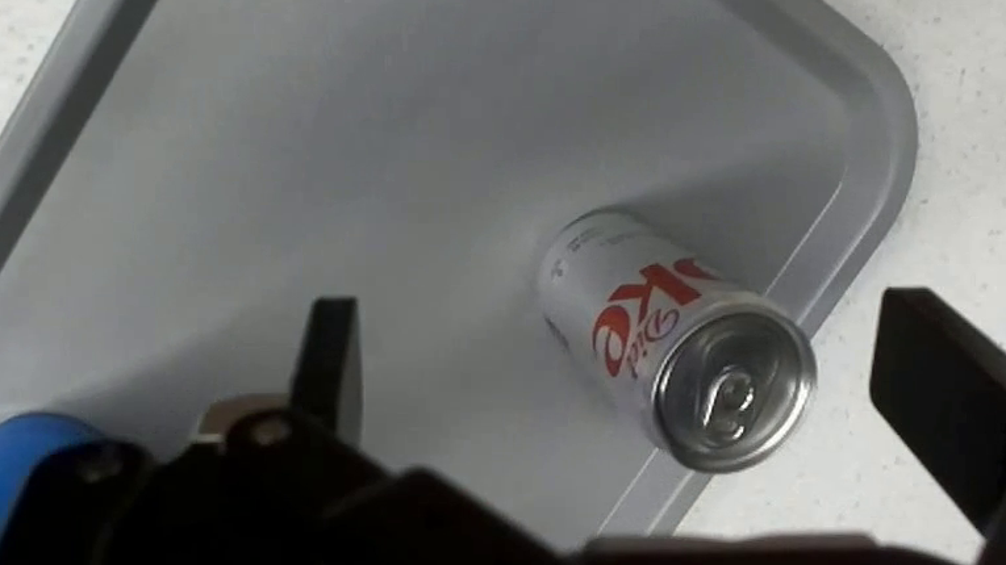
the gray tray depth estimate = 0.34 metres
the Diet Coke can grip opening = 0.05 metres
